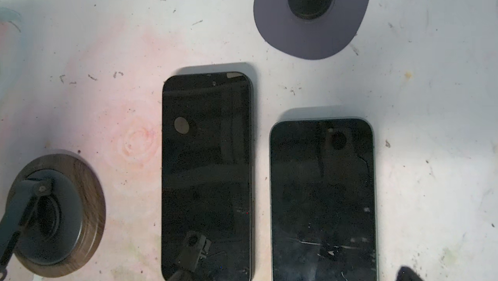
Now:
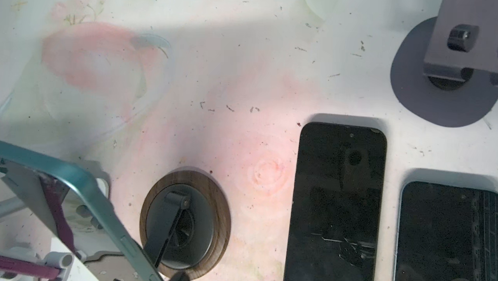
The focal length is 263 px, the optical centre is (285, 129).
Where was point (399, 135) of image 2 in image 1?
[268, 77]
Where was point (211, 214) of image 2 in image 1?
[78, 197]
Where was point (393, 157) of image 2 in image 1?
[264, 102]
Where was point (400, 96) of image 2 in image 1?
[265, 35]
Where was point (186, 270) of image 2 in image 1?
[58, 265]
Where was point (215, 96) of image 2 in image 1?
[76, 67]
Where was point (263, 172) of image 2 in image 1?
[133, 142]
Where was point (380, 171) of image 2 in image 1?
[247, 118]
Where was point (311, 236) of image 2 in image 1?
[185, 203]
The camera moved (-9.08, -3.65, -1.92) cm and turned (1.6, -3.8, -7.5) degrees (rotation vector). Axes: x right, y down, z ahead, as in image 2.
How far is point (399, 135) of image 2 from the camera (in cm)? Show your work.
Match in image 1: (268, 77)
Lens distortion: small
Corrected for the turn = (268, 77) rotated by (-1.6, 3.8, 7.5) degrees = (292, 84)
Shift in x = 292 − 399 = -107 px
Pixels from centre = 292 − 285 = 7 px
Depth = (focal length × move right − pixels from centre × move ahead) ÷ shift = (263 × (-9.08) − 7 × (-1.92)) ÷ (-107) = (-2388.04 − (-13.44)) ÷ (-107) = -2374.6 ÷ (-107) = 22.2 cm
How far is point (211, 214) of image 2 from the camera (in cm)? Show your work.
Match in image 1: (78, 197)
Lens distortion: small, but non-square pixels can throw off triangulation
Estimated depth ≈ 24.0 cm
